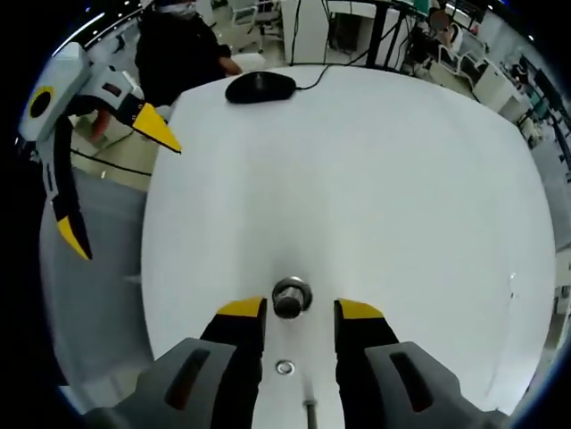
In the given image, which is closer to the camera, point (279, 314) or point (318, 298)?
point (279, 314)

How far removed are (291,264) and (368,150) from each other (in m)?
0.166

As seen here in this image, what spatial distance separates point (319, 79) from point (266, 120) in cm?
13.3

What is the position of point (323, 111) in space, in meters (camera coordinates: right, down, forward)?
(0.045, -0.153, 0.236)

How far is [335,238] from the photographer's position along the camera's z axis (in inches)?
7.39

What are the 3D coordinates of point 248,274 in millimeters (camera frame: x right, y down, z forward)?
(-44, 57, 183)

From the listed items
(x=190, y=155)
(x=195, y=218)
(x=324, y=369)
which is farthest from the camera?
(x=190, y=155)

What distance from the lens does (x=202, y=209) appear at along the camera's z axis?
0.206m

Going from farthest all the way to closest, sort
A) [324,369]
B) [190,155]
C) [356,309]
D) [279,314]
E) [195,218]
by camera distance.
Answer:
[190,155]
[195,218]
[324,369]
[279,314]
[356,309]

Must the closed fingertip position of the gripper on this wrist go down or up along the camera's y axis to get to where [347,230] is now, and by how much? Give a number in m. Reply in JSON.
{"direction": "up", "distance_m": 0.050}

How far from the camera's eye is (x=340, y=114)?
23.3 cm

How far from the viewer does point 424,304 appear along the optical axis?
160 millimetres

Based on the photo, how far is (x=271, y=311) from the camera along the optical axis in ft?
0.562

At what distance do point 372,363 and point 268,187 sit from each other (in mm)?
191

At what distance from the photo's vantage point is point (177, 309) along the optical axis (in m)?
0.175

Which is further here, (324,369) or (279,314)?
(324,369)

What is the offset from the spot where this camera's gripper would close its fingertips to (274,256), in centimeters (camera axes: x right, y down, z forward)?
(-2.2, -2.4, 6.1)

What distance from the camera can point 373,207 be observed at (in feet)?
0.636

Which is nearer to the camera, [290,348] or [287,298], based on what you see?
[287,298]

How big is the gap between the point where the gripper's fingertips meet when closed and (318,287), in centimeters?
5.5

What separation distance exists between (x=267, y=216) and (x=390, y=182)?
0.149 metres

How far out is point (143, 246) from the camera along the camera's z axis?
199 mm

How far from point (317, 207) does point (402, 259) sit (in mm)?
111

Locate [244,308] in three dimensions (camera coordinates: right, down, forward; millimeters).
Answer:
(-24, 47, 88)

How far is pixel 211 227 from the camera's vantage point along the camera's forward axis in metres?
0.199

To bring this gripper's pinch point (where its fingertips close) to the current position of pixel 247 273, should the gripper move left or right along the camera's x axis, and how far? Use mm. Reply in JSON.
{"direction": "left", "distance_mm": 49}

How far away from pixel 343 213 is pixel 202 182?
174 mm
